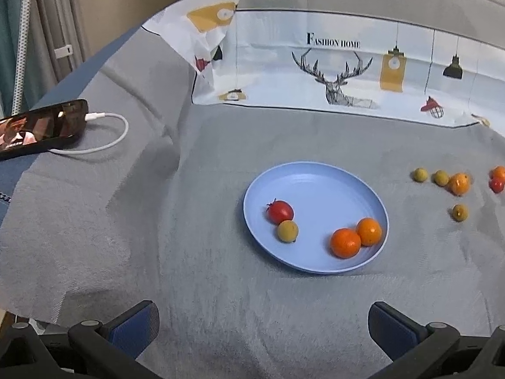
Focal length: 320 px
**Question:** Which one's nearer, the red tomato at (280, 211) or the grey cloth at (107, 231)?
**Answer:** grey cloth

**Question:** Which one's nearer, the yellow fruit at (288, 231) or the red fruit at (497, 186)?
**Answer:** yellow fruit

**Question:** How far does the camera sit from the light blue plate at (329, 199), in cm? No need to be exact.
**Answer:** 45

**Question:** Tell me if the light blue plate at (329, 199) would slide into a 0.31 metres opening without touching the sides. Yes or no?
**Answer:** yes

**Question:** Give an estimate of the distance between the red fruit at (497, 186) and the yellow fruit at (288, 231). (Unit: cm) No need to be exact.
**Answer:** 43

